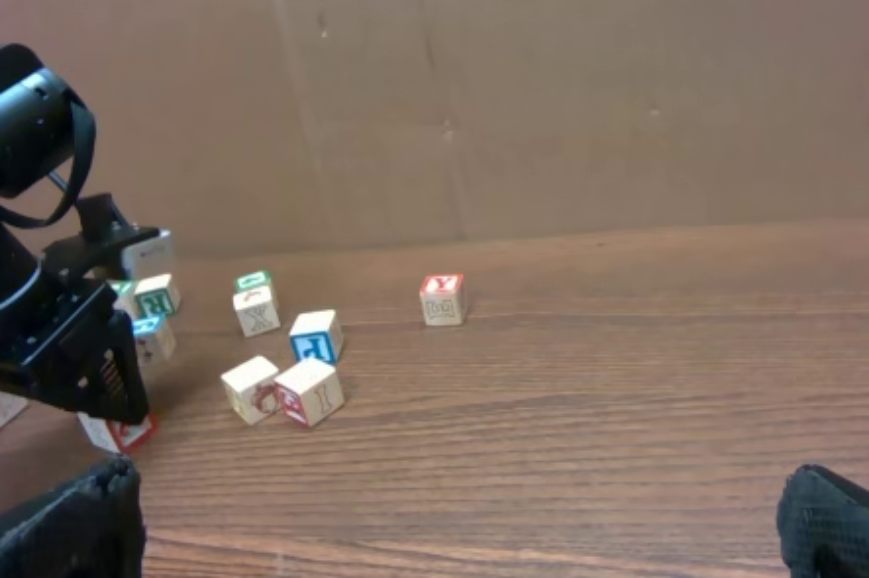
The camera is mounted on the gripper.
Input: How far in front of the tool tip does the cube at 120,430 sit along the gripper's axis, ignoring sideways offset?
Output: about 265 millimetres
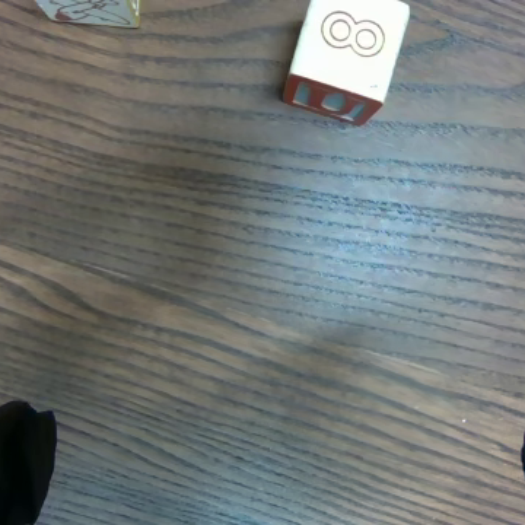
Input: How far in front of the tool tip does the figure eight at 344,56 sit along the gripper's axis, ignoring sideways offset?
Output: about 85 millimetres
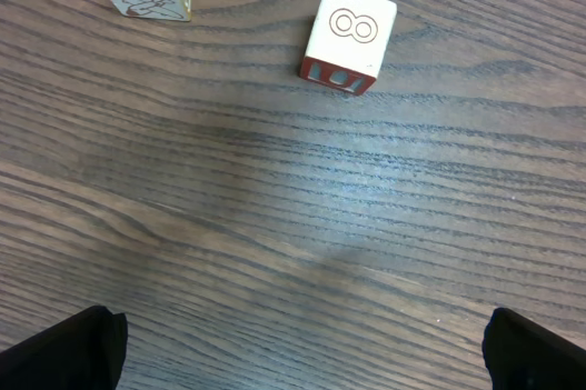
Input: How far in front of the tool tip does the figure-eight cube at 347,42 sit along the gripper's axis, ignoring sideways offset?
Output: about 84 millimetres
